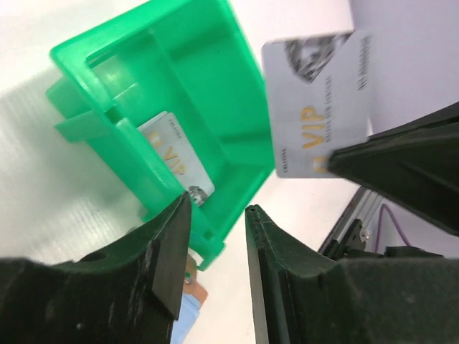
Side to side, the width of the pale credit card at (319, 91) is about 2.1 inches.
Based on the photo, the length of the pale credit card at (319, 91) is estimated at 3.2 inches.
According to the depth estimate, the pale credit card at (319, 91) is 5.8 inches from the camera.
